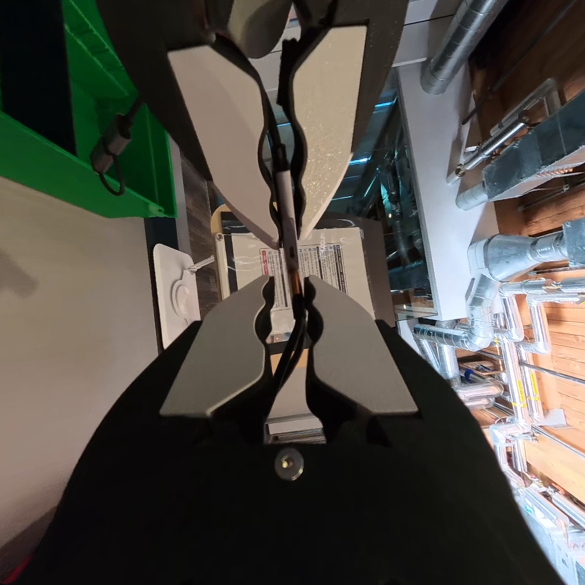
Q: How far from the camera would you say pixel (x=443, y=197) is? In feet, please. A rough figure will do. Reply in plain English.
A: From the viewpoint of this photo, pixel (x=443, y=197) is 9 ft away.
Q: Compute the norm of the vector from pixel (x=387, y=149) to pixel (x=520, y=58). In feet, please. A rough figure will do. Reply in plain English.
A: The distance of pixel (x=387, y=149) from pixel (x=520, y=58) is about 7 ft.
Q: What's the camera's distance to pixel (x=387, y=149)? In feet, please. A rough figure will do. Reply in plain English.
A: In camera coordinates, pixel (x=387, y=149) has a depth of 14 ft.
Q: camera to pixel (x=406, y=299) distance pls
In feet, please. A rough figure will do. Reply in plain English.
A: The estimated depth of pixel (x=406, y=299) from the camera is 16 ft.
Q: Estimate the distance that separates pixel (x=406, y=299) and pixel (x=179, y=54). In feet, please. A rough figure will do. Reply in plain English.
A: Between pixel (x=406, y=299) and pixel (x=179, y=54), the distance is 17 ft.
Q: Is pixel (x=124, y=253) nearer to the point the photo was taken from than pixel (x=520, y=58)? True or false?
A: True.
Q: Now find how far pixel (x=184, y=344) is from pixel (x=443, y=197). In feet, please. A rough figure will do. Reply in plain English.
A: The straight-line distance between pixel (x=443, y=197) and pixel (x=184, y=344) is 11 ft.
